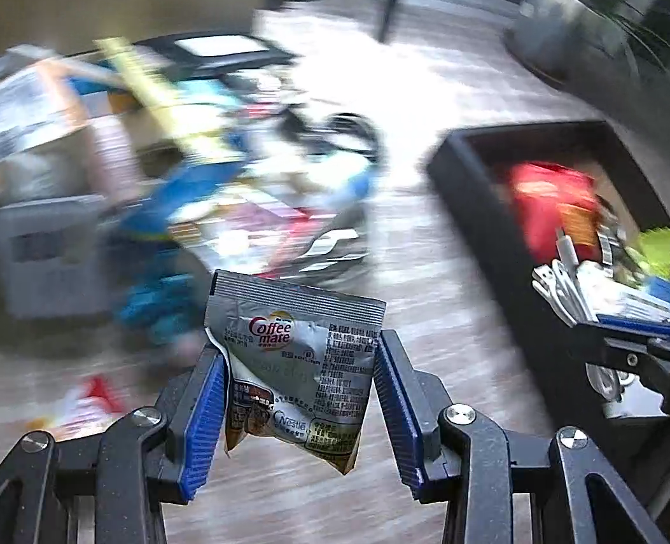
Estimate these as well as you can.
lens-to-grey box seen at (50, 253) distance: 16.8cm
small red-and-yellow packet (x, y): (82, 406)
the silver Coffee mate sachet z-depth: 11.0cm
